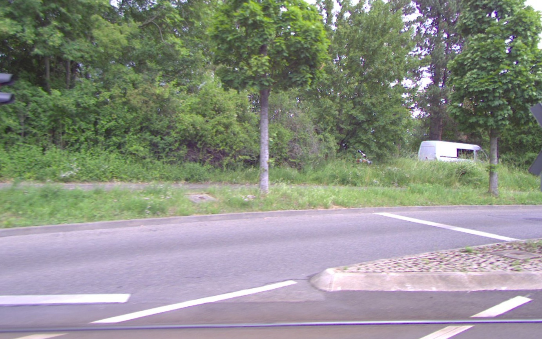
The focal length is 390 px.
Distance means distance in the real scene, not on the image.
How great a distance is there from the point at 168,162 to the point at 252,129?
4365 mm

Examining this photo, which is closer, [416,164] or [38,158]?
[38,158]

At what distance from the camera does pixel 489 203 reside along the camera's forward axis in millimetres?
14557

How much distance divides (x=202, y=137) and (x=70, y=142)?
5.08 m

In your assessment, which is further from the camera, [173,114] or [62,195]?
[173,114]

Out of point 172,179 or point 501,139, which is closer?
point 172,179

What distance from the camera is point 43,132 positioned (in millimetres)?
12939

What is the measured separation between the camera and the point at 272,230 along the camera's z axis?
26.0ft

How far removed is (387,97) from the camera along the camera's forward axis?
2264 cm

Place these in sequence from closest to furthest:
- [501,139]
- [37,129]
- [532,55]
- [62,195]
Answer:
[532,55]
[62,195]
[37,129]
[501,139]

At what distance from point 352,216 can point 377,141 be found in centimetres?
1207

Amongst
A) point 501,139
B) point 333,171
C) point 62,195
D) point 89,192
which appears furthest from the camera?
point 501,139

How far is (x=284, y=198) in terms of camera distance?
36.7ft

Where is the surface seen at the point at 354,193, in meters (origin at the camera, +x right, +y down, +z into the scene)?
(2.74, 0.76, 13.21)

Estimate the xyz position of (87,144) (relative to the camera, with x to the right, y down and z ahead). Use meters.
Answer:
(-6.80, -0.88, 13.72)

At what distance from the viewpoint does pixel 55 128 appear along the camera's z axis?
43.4 feet

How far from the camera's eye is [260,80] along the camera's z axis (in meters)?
11.0

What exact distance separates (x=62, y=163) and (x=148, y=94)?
4.07m

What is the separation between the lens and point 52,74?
14.1 m

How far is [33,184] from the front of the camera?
8759 mm

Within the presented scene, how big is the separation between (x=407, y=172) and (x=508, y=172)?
640 centimetres

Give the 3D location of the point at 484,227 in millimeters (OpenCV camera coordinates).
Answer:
(5037, 1323, 9694)

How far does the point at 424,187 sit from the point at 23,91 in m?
14.7
